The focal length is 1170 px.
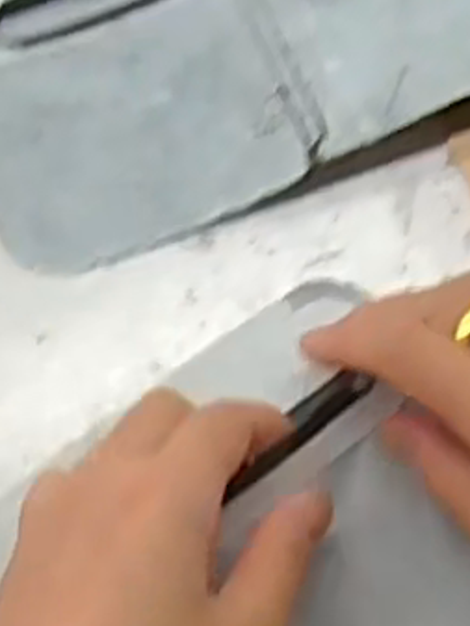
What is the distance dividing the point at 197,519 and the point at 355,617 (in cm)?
7.2

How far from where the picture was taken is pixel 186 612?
10.61 inches

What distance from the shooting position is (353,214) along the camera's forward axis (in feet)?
1.240

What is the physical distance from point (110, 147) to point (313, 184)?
2.67 inches

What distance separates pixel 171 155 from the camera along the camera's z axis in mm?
390

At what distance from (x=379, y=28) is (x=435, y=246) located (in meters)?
0.076

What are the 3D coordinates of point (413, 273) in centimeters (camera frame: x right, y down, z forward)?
(5.6, -1.2, 37.0)

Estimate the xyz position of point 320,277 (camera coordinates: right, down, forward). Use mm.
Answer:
(27, -11, 372)

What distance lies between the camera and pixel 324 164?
1.245 ft

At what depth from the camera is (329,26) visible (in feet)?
1.300

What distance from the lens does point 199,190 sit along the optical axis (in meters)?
0.385

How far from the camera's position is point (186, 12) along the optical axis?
40.7 cm

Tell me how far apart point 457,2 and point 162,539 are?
0.707 feet

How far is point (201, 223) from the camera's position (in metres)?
0.381

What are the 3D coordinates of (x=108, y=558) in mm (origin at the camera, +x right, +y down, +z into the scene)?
(-29, 57, 269)

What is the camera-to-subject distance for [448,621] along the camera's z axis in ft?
1.066
